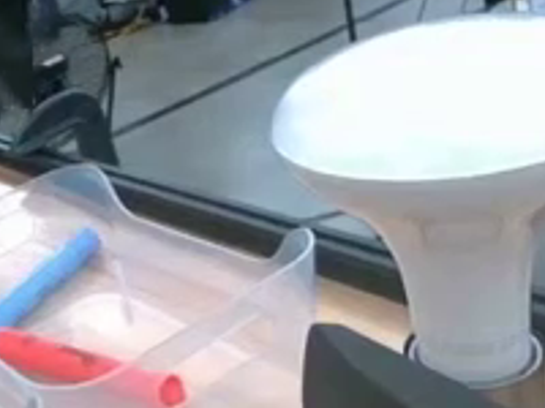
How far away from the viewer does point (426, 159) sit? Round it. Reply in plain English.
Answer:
The depth of point (426, 159) is 23 centimetres.
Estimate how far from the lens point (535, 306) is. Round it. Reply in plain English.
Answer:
Seen from the camera, point (535, 306) lies at a depth of 42 centimetres.
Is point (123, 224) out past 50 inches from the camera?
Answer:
Nope
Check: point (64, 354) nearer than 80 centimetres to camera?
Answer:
Yep
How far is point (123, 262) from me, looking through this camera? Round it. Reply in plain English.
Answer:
From the lens, point (123, 262) is about 56 centimetres away.
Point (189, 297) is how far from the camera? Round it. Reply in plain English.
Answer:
In camera coordinates, point (189, 297) has a depth of 51 centimetres.
